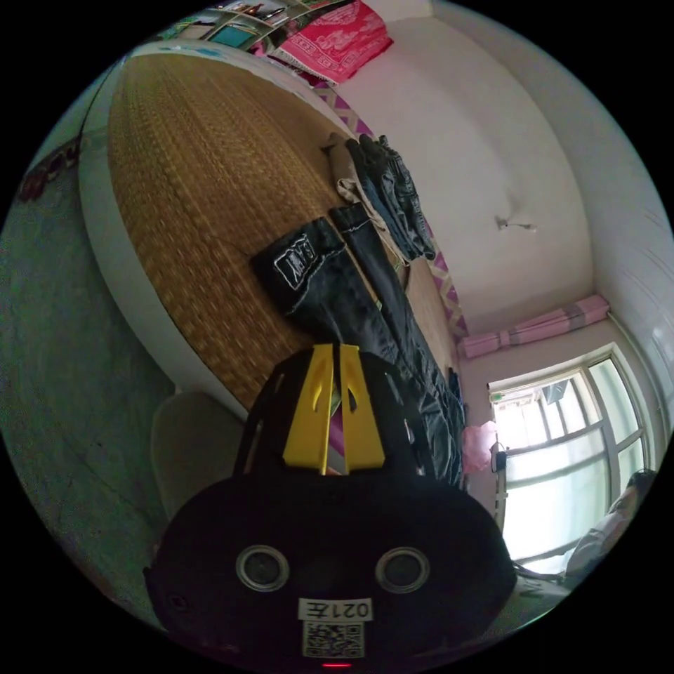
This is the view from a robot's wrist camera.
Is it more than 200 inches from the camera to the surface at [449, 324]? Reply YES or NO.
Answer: NO.
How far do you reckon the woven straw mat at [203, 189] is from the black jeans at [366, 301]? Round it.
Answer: 9 inches.
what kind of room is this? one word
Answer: Bedroom
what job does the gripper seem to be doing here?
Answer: It seems to be handling or folding clothes.
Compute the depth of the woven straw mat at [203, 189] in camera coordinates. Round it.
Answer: 5 inches.
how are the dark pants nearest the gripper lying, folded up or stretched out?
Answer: stretched out lengthwise
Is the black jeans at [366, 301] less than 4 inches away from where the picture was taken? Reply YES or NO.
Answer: NO.
